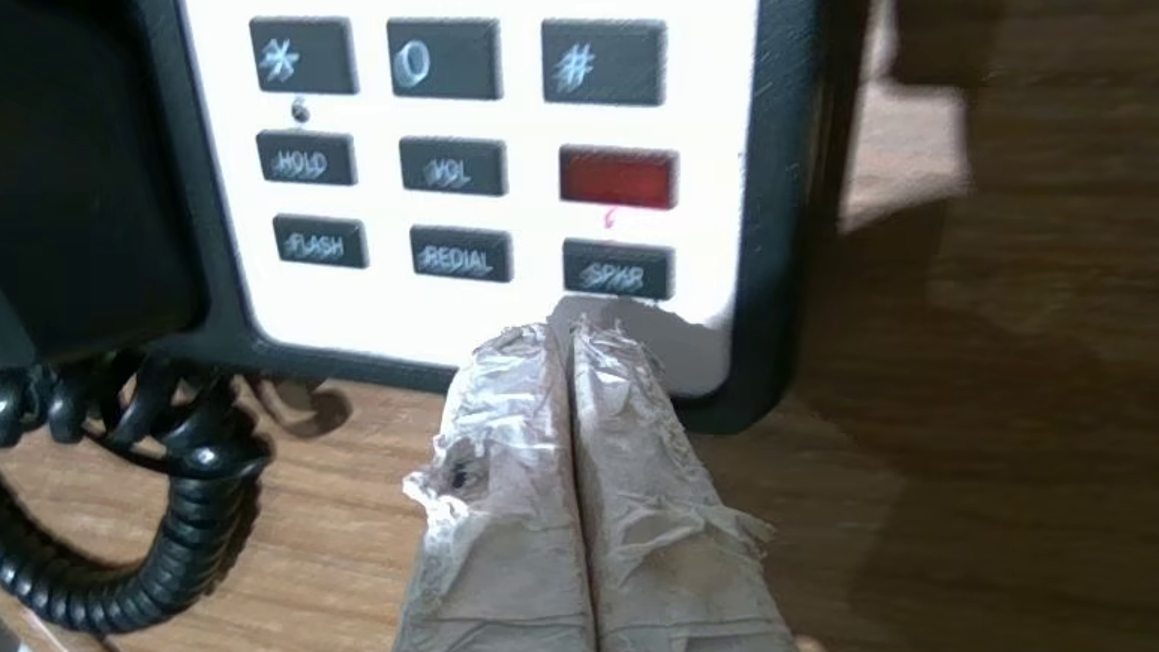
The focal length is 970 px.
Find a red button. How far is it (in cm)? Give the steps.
Position in the image: (610, 176)
Endpoints: (561, 174), (674, 180)
Size in pixels = √((674 - 561)² + (180 - 174)²) = 113 px
Actual size ≈ 1.4 cm
Depth = focal length · actual size / size in pixels = 970 · 1.4 / 113 = 12.0 cm
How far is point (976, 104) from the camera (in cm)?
13.1
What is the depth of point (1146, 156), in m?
0.126
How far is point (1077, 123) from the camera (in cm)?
12.8
